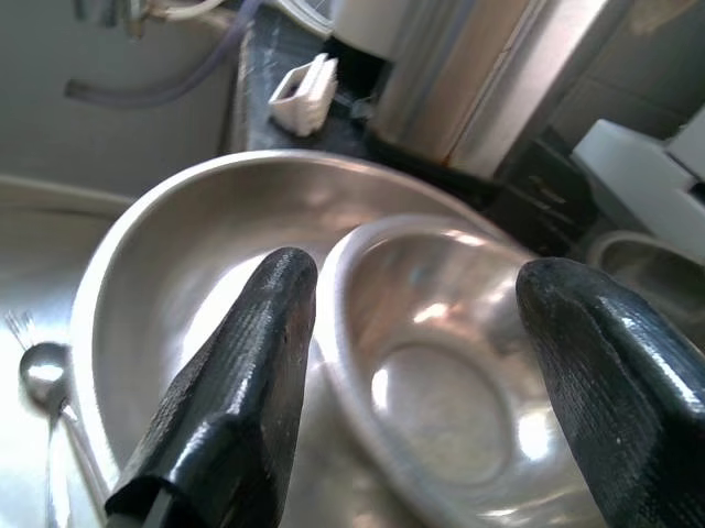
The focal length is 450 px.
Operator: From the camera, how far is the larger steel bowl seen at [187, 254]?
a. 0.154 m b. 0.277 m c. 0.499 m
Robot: a. 0.154 m
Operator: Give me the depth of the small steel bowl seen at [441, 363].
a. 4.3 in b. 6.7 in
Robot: b. 6.7 in
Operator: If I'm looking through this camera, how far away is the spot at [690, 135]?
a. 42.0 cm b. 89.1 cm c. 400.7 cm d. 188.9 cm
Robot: a. 42.0 cm
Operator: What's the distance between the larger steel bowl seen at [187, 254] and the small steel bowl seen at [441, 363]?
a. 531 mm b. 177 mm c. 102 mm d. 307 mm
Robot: c. 102 mm
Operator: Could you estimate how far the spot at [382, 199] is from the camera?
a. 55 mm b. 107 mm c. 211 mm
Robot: c. 211 mm
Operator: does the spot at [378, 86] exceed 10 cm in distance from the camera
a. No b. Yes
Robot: b. Yes
